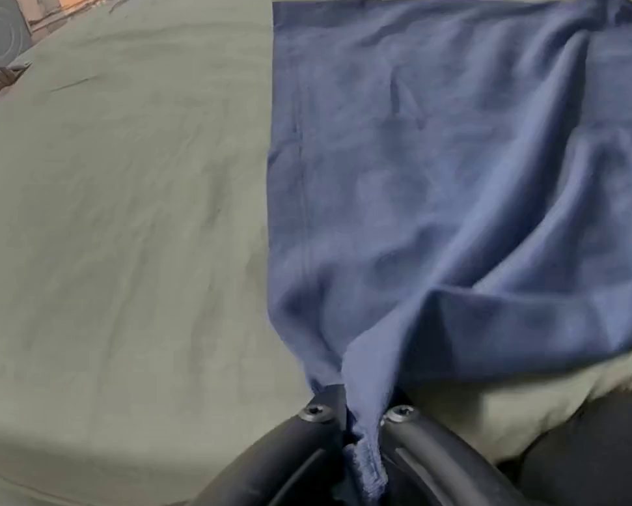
Depth of the spot at pixel (x=398, y=183) from the viewer? Reply in plain English.
Seen from the camera, the spot at pixel (x=398, y=183) lies at a depth of 7.0 inches.
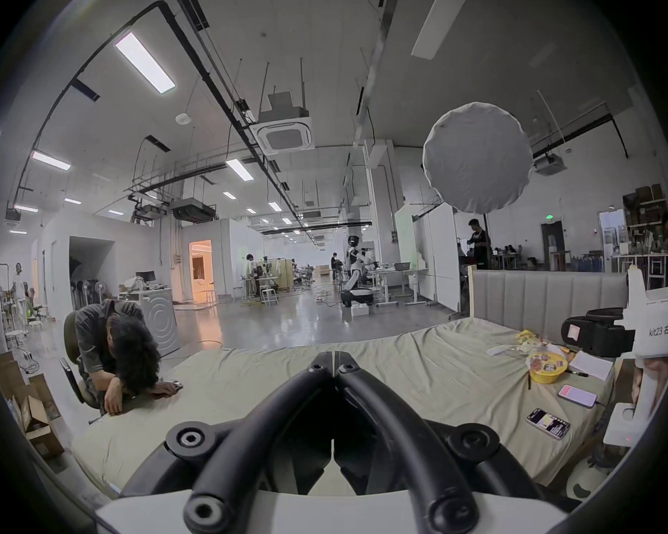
Depth of the spot at pixel (x=217, y=295) from the viewer? Reply in plain English.
Seen from the camera, the spot at pixel (x=217, y=295) lies at a depth of 253.0 inches.
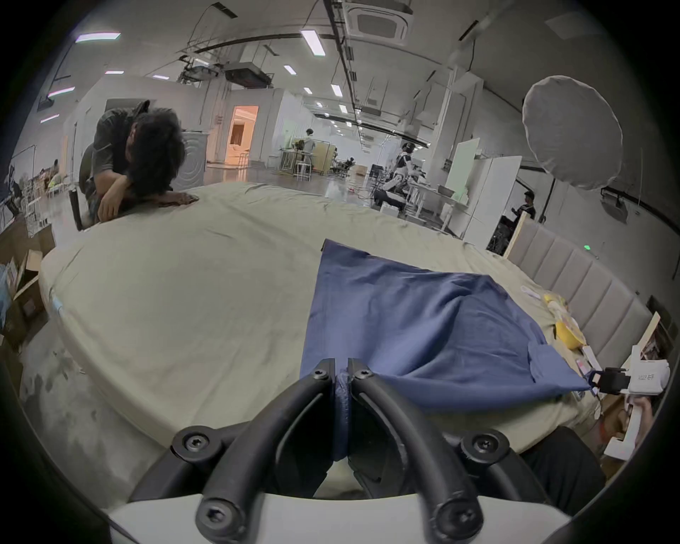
Depth of the spot at pixel (x=321, y=338) from the viewer? Reply in plain English.
Seen from the camera, the spot at pixel (x=321, y=338) lies at a depth of 9.6 inches.
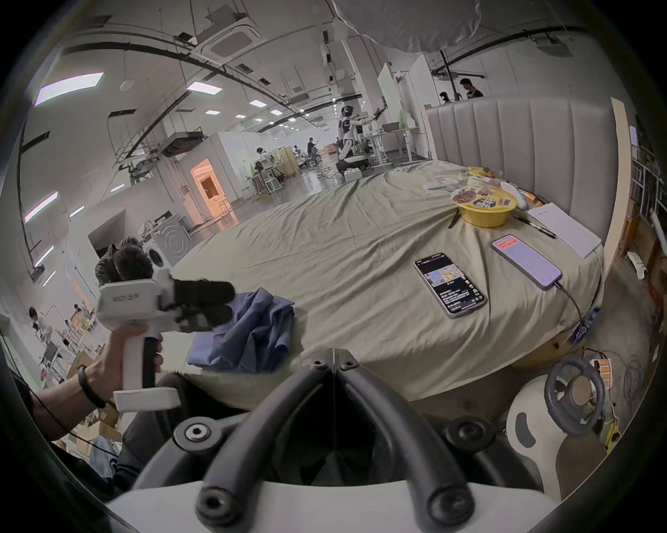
Depth of the spot at pixel (x=244, y=123) from the viewer? Reply in plain English.
Seen from the camera, the spot at pixel (x=244, y=123) lies at a depth of 224.5 inches.
